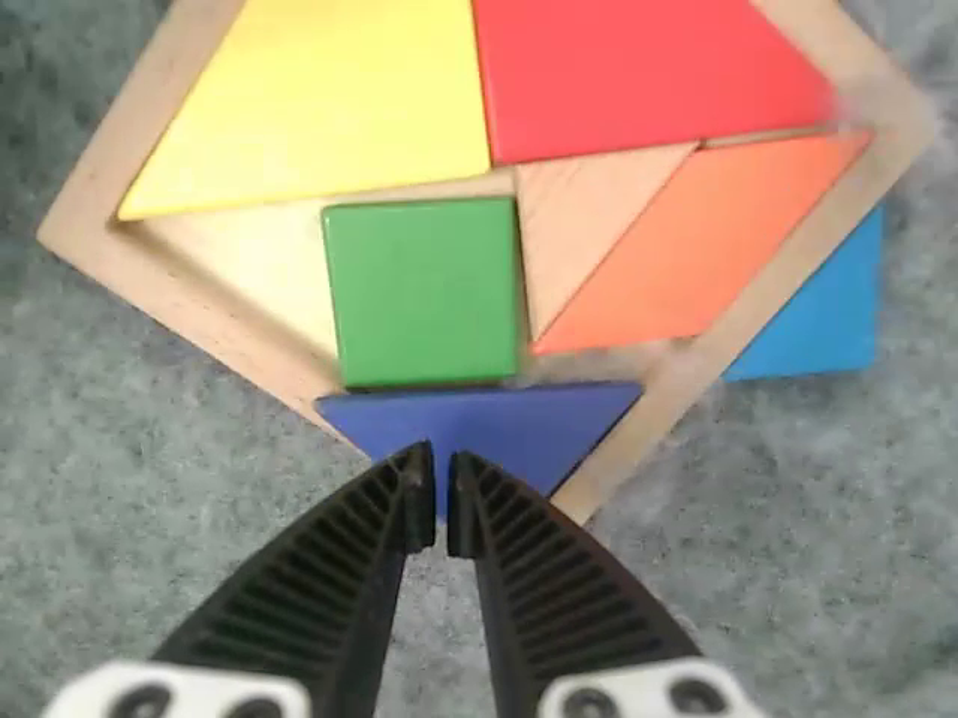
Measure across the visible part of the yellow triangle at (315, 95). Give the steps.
True size ≈ 5.3 cm
Endpoints: (176, 113), (478, 75)
Size in the image = √((478 - 176)² + (113 - 75)²) = 304 px
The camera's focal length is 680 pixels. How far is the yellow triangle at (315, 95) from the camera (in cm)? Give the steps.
Distance from the camera = focal length × true size / size in the image = 680 × 5.3 / 304 = 11.9 cm
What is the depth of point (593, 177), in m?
0.126
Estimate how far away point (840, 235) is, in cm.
13.2
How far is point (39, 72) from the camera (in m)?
0.125
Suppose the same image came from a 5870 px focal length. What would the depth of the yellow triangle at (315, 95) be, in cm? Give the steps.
Distance from the camera = focal length × true size / size in the image = 5870 × 5.3 / 304 = 102.3 cm
